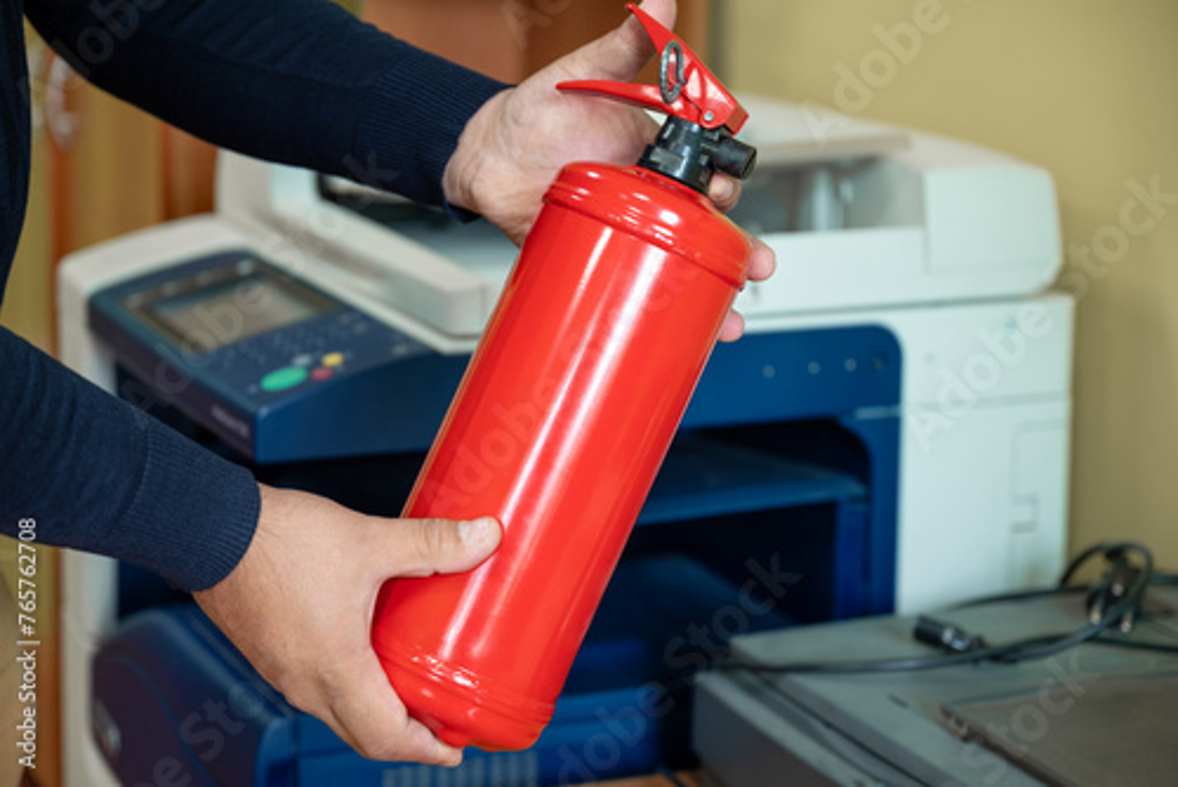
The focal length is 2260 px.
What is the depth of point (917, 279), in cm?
168.6
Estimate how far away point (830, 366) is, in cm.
166.2
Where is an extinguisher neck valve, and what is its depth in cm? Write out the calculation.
Position in the image: (696, 154)
Edges: (646, 149), (755, 159)
Span in the image = sqrt((755 - 646)^2 + (159 - 149)^2) = 109 px
Real span ≈ 6.2 cm
Distance from the camera = focal length * real span / span in the image = 2260 * 6.2 / 109 = 128.6 cm
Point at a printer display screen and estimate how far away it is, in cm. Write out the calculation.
Position in the image: (227, 307)
Edges: (130, 309), (331, 300)
Span in the image = sqrt((331 - 130)^2 + (309 - 300)^2) = 201 px
Real span ≈ 15.5 cm
Distance from the camera = focal length * real span / span in the image = 2260 * 15.5 / 201 = 174.3 cm
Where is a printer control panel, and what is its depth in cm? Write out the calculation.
Position in the image: (255, 354)
Edges: (90, 302), (448, 373)
Span in the image = sqrt((448 - 90)^2 + (373 - 302)^2) = 365 px
Real span ≈ 26.5 cm
Distance from the camera = focal length * real span / span in the image = 2260 * 26.5 / 365 = 164.1 cm
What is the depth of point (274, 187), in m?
1.849
